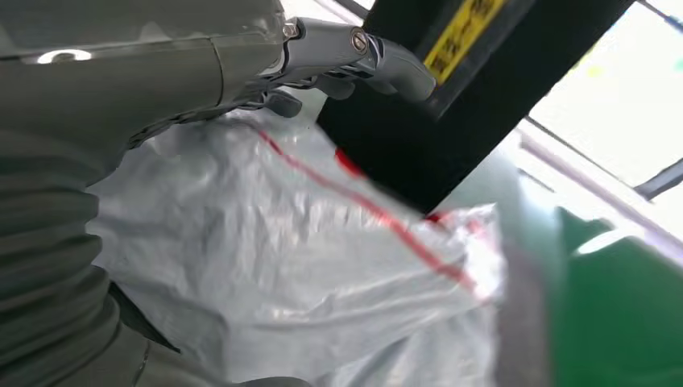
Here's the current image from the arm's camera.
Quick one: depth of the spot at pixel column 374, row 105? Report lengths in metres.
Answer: ~0.280 m
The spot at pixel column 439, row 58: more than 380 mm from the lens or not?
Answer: nope
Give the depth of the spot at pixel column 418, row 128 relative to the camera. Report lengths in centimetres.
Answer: ~27.8 cm
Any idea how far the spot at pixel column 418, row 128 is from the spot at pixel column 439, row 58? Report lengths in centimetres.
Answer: ~5.4 cm
